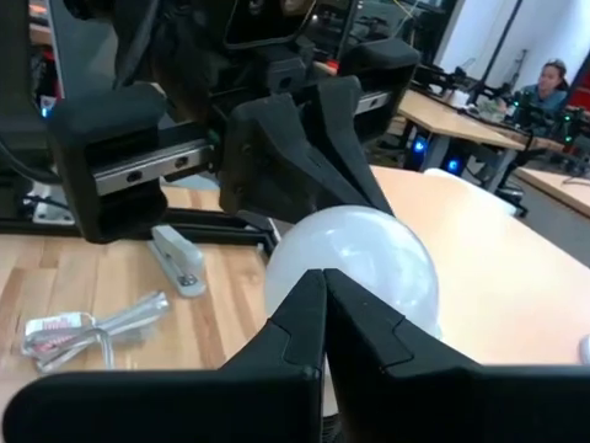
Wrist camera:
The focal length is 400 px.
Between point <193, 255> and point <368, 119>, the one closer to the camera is point <368, 119>.
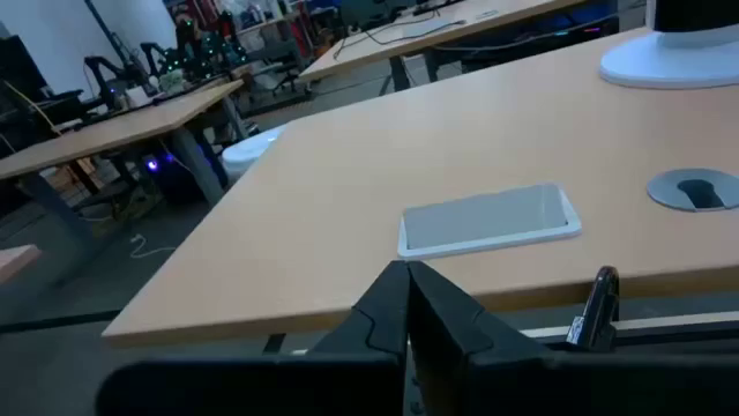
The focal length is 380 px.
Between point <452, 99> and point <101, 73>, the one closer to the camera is point <452, 99>.
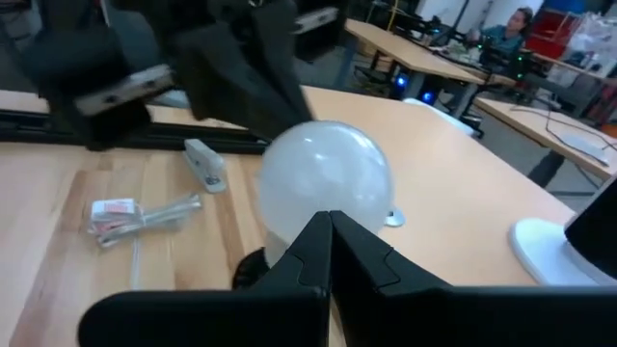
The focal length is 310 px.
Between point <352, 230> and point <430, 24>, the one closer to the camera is point <352, 230>.
